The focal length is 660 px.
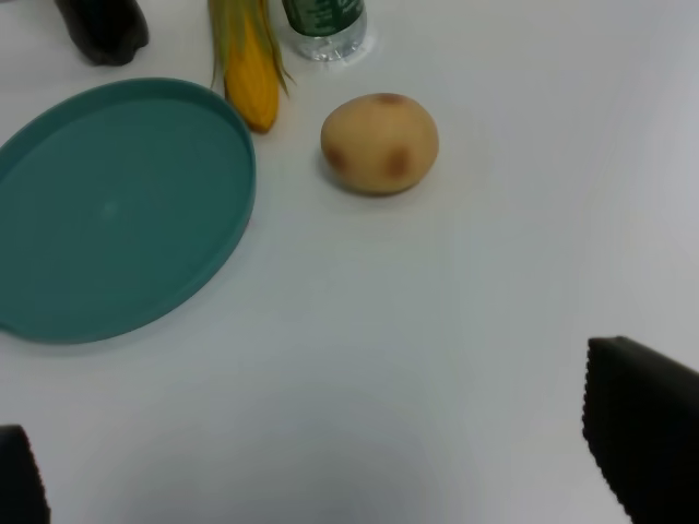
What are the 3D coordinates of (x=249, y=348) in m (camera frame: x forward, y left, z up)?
(0.386, 0.056, -0.049)

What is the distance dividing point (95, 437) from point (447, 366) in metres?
0.198

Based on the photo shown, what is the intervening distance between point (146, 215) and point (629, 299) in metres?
0.312

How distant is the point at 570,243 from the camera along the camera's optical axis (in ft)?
1.286

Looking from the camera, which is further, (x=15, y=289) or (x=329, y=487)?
(x=15, y=289)

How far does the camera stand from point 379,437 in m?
0.339

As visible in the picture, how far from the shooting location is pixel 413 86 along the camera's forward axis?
0.506m

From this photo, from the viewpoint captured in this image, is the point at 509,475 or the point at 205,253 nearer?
the point at 509,475

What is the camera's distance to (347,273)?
40.7cm

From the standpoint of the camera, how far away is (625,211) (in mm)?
400

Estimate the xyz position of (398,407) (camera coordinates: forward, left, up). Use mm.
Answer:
(347, -28, -75)

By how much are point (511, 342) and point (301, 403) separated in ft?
0.390

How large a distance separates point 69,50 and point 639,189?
517 millimetres

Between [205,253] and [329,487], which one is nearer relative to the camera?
[329,487]

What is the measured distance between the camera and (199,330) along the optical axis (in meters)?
0.400

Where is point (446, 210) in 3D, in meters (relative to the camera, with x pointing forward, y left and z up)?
(0.425, -0.065, 0.036)

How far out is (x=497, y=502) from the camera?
30.9cm

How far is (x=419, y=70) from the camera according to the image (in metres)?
0.516

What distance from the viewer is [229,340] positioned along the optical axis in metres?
0.392

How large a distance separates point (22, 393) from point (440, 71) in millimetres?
367

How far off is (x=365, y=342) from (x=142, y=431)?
13.2 cm
